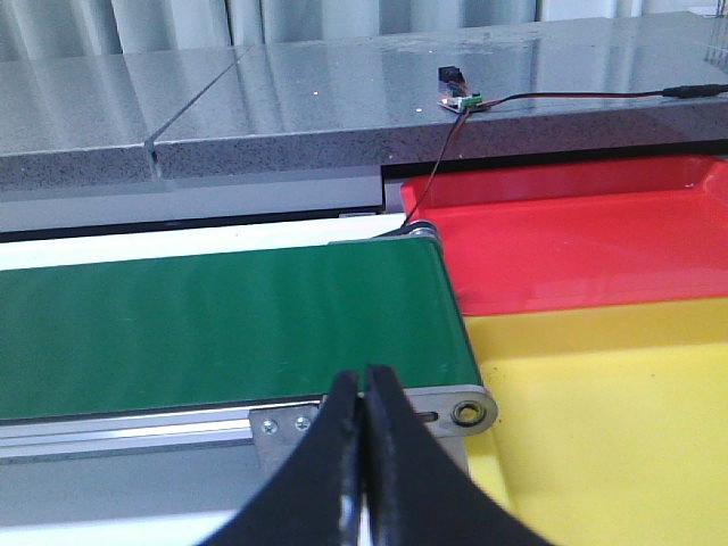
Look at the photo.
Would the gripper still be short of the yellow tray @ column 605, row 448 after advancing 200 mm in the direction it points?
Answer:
no
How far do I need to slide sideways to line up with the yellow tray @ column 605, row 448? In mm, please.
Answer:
right: 128 mm
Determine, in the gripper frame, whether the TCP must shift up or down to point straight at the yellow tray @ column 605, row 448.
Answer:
down
